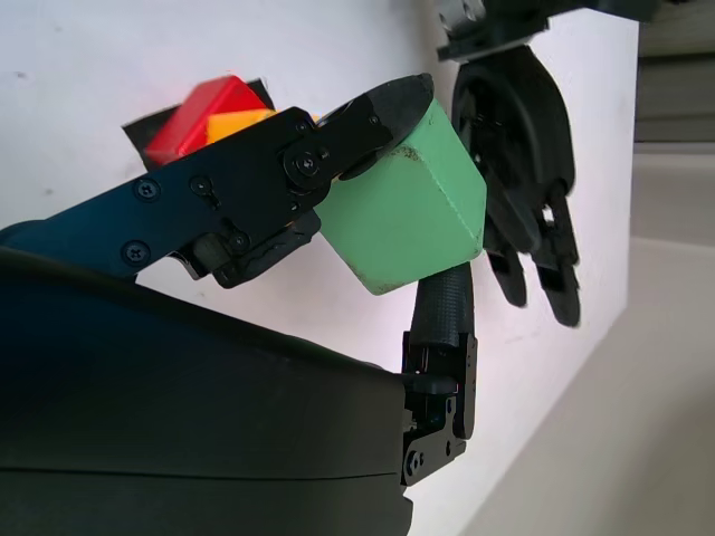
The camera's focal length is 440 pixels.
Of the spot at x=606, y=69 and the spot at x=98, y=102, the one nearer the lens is the spot at x=98, y=102.
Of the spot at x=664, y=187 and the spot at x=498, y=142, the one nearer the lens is the spot at x=498, y=142.
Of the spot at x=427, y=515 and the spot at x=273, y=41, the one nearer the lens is the spot at x=273, y=41.
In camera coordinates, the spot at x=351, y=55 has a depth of 0.31 meters.
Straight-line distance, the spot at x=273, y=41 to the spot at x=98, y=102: 0.11 meters.
